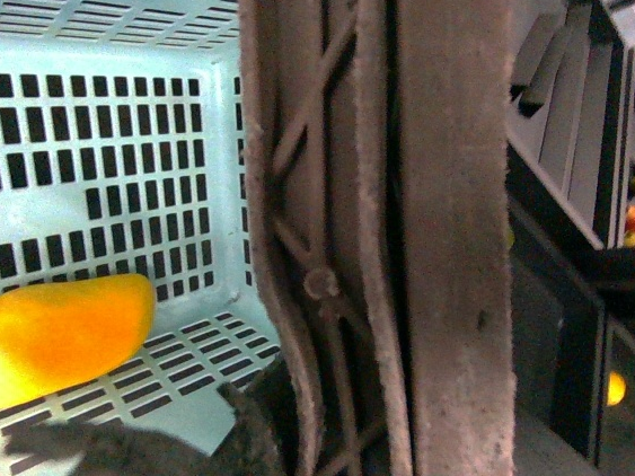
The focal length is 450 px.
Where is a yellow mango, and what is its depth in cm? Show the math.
Position in the image: (41, 340)
Opposite edges: (34, 286), (68, 387)
Apparent size = √((68 − 34)² + (387 − 286)²) = 107 px
Actual size ≈ 6.2 cm
Depth = focal length × actual size / apparent size = 450 × 6.2 / 107 = 26.1 cm
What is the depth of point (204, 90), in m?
0.339
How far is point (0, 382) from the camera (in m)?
0.234
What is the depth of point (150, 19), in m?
0.245
